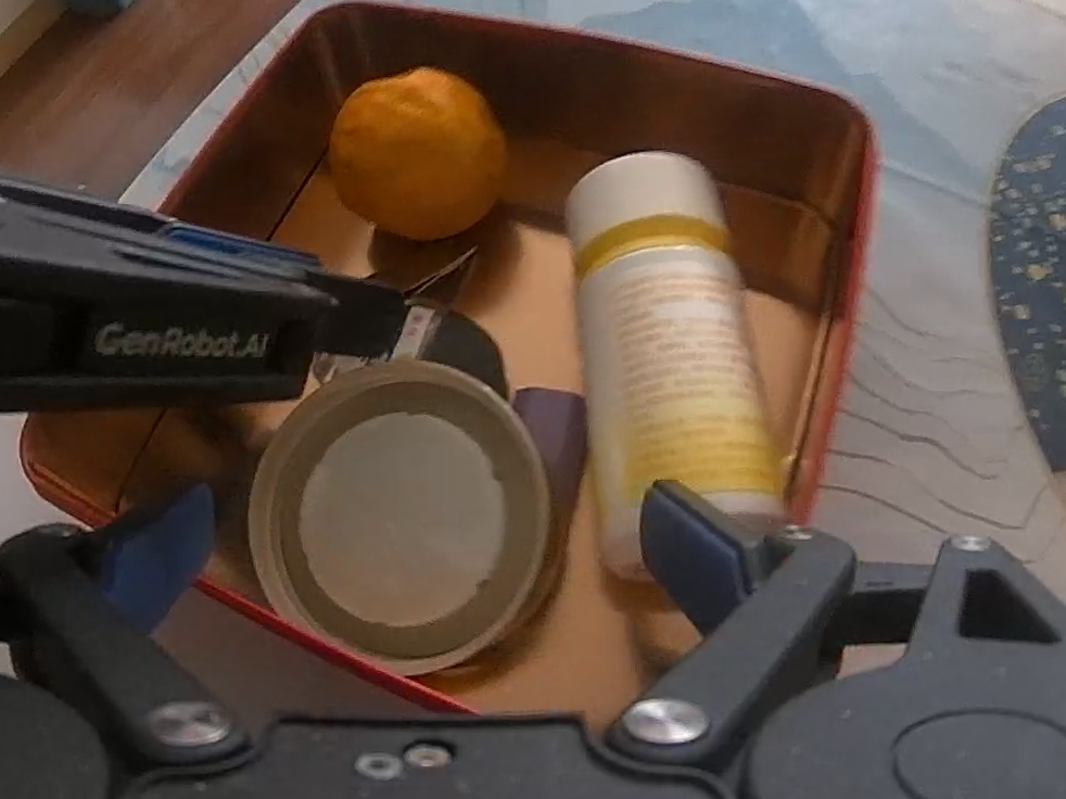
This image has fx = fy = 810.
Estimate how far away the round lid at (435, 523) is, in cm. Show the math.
Physical size ≈ 7.5 cm
Edge pixels: (267, 445), (542, 574)
Size in pixels = sqrt((542 - 267)^2 + (574 - 445)^2) = 304 px
Depth = focal length * physical size / size in pixels = 810 * 7.5 / 304 = 20.0 cm
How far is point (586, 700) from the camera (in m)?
0.187
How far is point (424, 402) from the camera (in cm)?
19.9
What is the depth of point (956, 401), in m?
0.211
